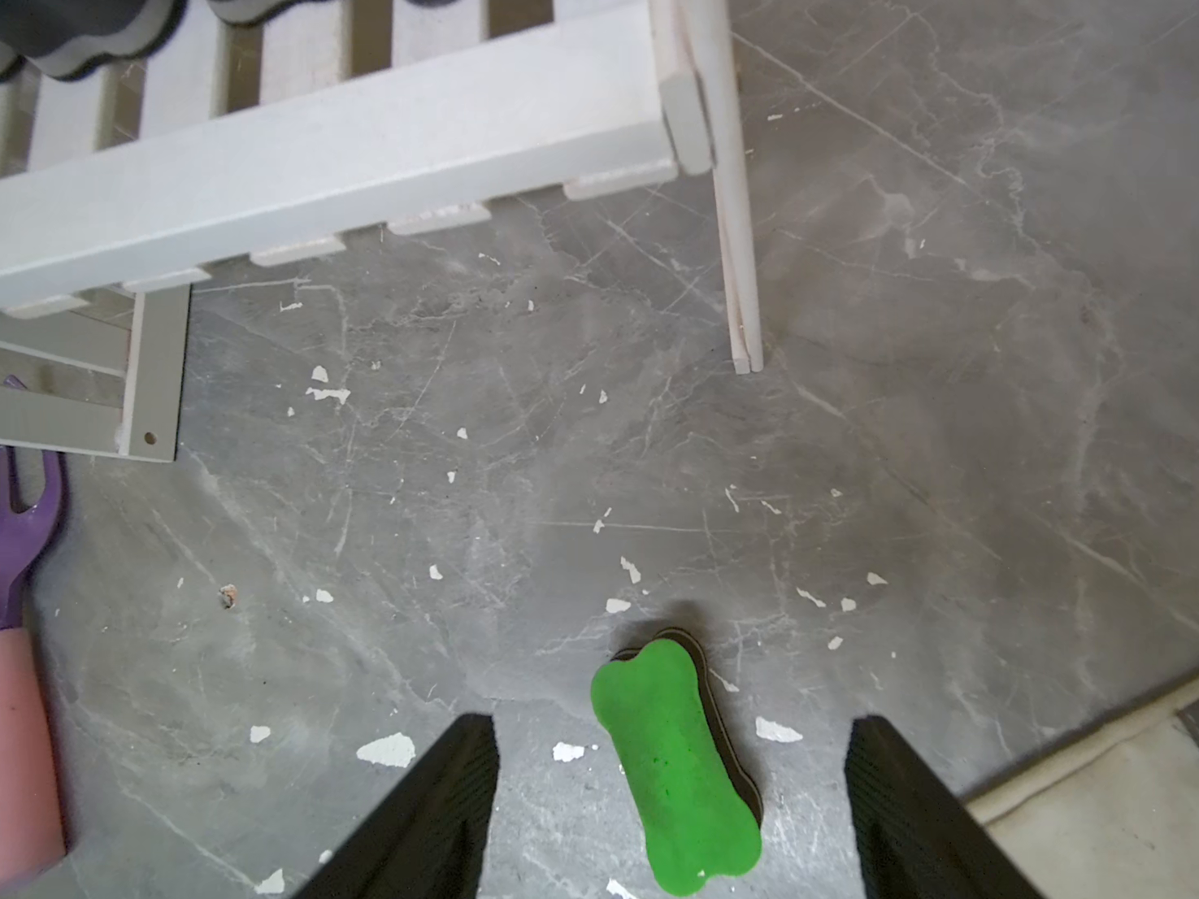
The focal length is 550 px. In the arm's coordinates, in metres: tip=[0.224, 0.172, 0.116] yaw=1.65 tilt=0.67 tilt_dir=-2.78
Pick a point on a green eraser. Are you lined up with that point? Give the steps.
Green eraser: at (696, 817)
Spot straight below the gripper: (728, 636)
Error right in the picture ≈ -0.010 m
Error up in the picture ≈ -0.050 m
Picture right, in the arm's axes = (cos(yaw), sin(yaw)) = (cos(1.65), sin(1.65)) = (-0.079, 0.997)
Picture up, in the arm's axes = (-sin(yaw), cos(yaw)) = (-0.997, -0.079)
Move = error right × picture right + error up × picture up = -0.010 × (-0.079, 0.997) + (-0.050) × (-0.997, -0.079) = (0.051, -0.006) m
Goal = tip + move = (0.224, 0.172) + (0.051, -0.006) = (0.275, 0.166) m
Length of the move = √(0.051² + (-0.006)²) = 0.051 m
Lined up (within 0.02 m)? 0.051 ≥ 0.02, so no
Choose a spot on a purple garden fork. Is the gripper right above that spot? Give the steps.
Purple garden fork: at (19, 833)
Spot straight below the gripper: (728, 636)
Error right in the picture ≈ -0.299 m
Error up in the picture ≈ -0.083 m
Picture right, in the arm's axes = (cos(yaw), sin(yaw)) = (cos(1.65), sin(1.65)) = (-0.079, 0.997)
Picture up, in the arm's axes = (-sin(yaw), cos(yaw)) = (-0.997, -0.079)
Move = error right × picture right + error up × picture up = -0.299 × (-0.079, 0.997) + (-0.083) × (-0.997, -0.079) = (0.106, -0.292) m
Goal = tip + move = (0.224, 0.172) + (0.106, -0.292) = (0.330, -0.120) m
Length of the move = √(0.106² + (-0.292)²) = 0.311 m
Lined up (within 0.02 m)? 0.311 ≥ 0.02, so no
